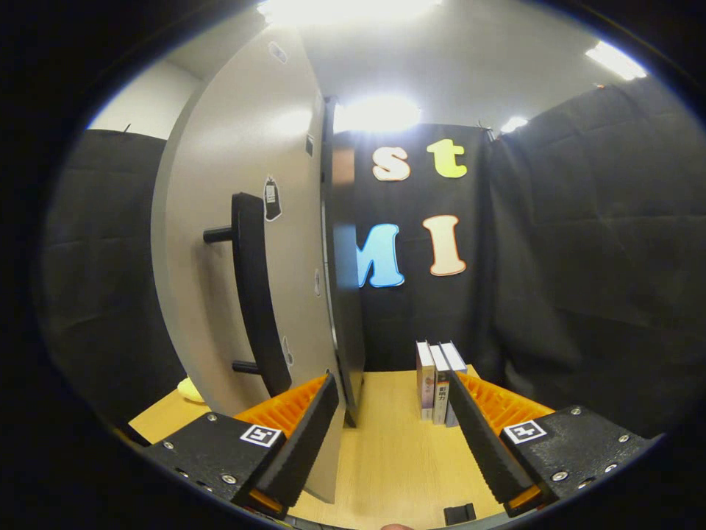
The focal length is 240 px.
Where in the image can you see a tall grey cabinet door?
[236,243]

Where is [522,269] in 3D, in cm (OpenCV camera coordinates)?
(66.7, 1.6, 78.7)

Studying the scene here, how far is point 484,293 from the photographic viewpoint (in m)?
0.938

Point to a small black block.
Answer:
(459, 513)

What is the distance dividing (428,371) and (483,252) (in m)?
0.724

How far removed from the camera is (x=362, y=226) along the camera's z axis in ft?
3.455

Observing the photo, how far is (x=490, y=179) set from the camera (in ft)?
3.127

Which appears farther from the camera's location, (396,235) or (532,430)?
(396,235)

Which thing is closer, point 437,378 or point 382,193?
point 437,378

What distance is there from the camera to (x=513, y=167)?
817mm

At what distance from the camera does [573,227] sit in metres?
0.549

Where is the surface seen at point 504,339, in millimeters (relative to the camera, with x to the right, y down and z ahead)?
(629, 366, 830)

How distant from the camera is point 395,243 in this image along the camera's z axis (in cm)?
102.1

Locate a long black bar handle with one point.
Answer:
(254,294)

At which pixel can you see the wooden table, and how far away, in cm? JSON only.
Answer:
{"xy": [390, 449], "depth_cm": 39.9}

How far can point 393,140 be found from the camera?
1037 mm

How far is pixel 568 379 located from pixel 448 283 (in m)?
0.687

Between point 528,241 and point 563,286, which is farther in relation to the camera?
point 528,241

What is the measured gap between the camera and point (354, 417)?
510 millimetres

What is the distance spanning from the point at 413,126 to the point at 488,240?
77.0 cm
